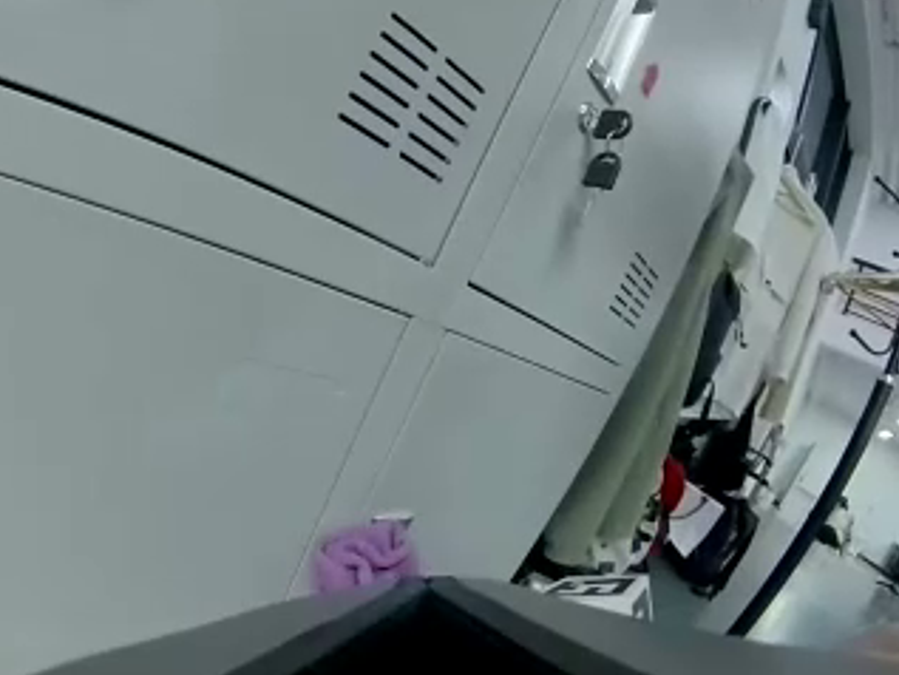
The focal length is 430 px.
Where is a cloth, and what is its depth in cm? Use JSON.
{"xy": [375, 554], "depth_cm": 27.6}
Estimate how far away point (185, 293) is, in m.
0.170
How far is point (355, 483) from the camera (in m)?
0.279
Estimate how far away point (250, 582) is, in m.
0.262
